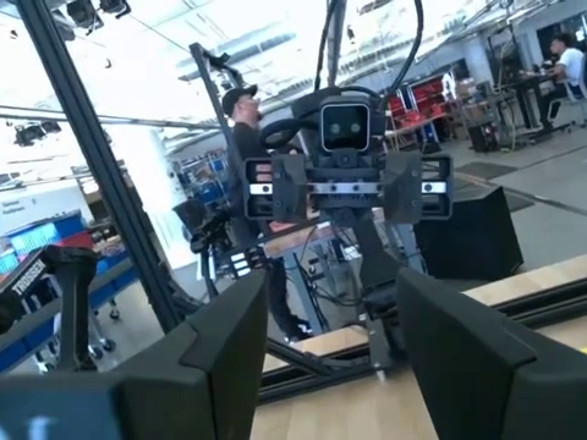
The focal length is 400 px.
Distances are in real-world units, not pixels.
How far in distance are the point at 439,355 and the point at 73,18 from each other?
12.007 ft

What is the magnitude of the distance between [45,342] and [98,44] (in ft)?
9.369

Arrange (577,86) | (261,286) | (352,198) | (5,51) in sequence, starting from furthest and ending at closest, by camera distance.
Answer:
1. (577,86)
2. (5,51)
3. (352,198)
4. (261,286)

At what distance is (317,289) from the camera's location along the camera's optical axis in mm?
2315

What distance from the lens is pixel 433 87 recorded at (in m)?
5.553

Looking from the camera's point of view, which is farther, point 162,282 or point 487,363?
point 162,282

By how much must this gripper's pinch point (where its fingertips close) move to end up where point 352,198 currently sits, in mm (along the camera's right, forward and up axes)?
(43, 262, 38)

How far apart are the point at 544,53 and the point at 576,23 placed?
1.460 feet

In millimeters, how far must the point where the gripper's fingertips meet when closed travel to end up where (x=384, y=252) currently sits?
548

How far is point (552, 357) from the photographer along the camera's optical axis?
6.0 cm

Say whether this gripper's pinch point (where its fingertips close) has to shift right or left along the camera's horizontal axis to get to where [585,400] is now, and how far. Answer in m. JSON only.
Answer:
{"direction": "right", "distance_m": 0.022}

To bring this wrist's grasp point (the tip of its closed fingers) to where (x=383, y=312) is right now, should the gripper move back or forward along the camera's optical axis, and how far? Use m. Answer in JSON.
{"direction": "forward", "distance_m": 0.526}

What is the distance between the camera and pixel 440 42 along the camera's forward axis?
5364 mm

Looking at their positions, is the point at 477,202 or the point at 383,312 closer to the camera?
the point at 383,312

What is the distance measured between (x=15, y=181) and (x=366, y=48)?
439.7cm

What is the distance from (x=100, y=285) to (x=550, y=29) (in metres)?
6.177

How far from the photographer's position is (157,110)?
4.865 meters

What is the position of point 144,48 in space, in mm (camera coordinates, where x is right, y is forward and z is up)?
(-1600, 4235, 1853)

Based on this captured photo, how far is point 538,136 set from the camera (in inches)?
219.11

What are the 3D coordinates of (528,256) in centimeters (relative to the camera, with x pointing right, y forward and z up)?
(157.4, 258.9, -24.1)

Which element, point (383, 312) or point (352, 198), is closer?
point (352, 198)

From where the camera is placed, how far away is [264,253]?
2.022m

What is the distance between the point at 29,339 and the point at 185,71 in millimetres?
3361

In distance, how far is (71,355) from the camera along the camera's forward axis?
73.5 cm

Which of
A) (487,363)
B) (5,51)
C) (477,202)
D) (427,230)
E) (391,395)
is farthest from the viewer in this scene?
(5,51)

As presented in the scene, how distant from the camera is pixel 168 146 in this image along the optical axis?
496.1 centimetres

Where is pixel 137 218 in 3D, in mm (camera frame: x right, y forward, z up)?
(-258, 656, 3)
